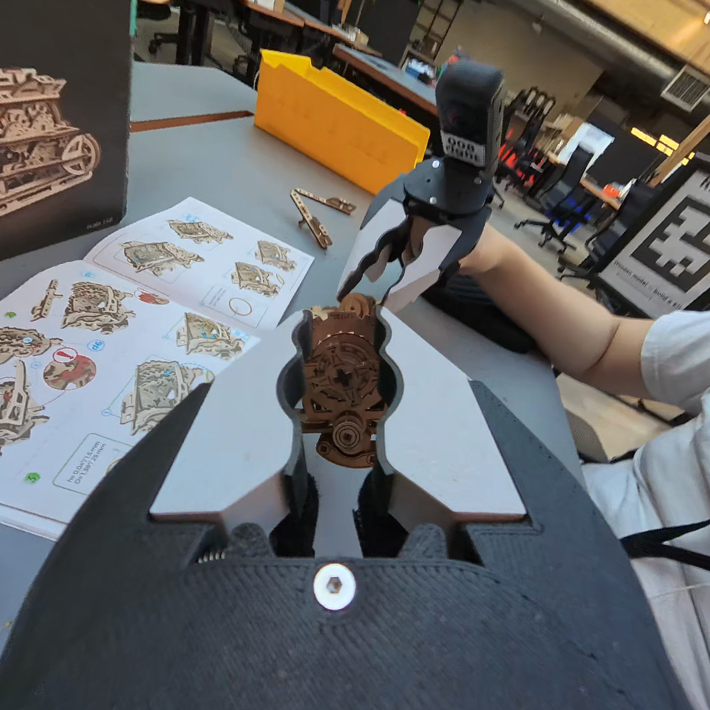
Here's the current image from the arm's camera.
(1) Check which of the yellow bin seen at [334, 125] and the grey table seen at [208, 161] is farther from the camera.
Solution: The yellow bin
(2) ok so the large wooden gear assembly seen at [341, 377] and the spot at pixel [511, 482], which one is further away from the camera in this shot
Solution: The large wooden gear assembly seen at [341, 377]
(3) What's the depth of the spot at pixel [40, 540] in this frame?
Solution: 14.2 cm
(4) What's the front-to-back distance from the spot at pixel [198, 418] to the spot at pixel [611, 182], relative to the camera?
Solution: 410.2 cm
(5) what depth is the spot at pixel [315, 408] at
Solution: 16.2 cm
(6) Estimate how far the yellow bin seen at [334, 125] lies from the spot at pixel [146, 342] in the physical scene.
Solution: 50.3 cm
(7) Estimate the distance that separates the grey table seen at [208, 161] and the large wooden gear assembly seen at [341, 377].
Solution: 40.7 cm
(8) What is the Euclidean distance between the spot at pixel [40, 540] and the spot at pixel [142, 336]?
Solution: 11.0 cm
